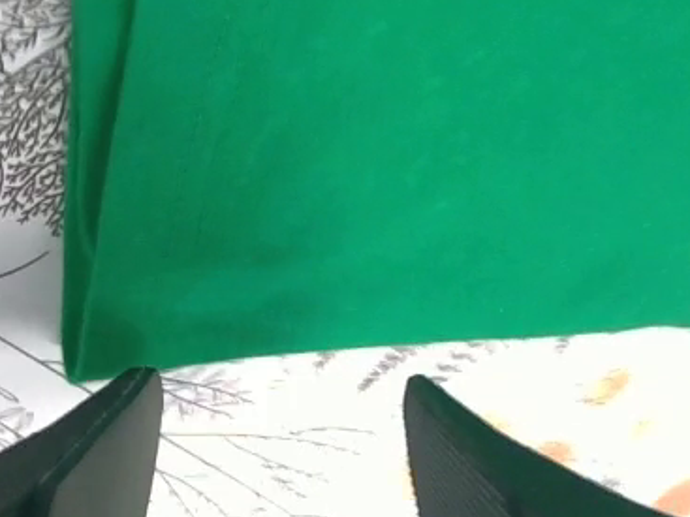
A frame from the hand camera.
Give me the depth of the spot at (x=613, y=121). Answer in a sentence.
In this image, the depth of the spot at (x=613, y=121) is roughly 7.0 in.
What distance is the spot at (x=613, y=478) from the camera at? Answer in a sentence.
The image puts the spot at (x=613, y=478) at a depth of 11.4 in.
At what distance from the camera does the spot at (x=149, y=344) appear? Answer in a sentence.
Measured from the camera, the spot at (x=149, y=344) is 6.3 in away.
